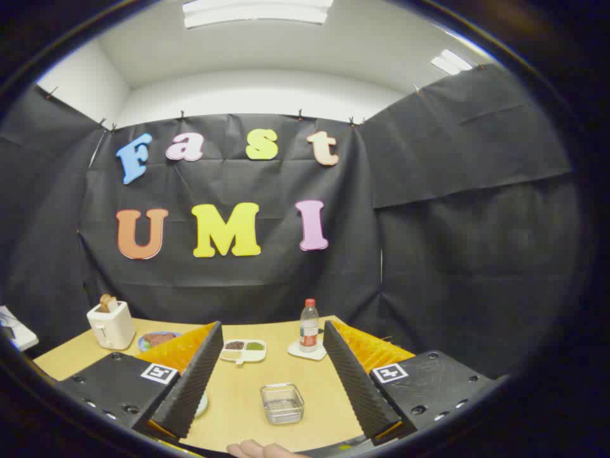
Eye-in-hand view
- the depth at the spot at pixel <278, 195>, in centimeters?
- ~110 cm.
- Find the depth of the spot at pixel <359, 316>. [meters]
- ~1.06 m.
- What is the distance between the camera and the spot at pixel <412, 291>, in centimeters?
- ~89 cm.
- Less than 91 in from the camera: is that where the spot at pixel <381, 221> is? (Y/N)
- Y.
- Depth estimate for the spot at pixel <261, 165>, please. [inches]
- ~43 in.
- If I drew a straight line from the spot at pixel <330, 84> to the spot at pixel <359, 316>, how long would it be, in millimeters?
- ~2022 mm.
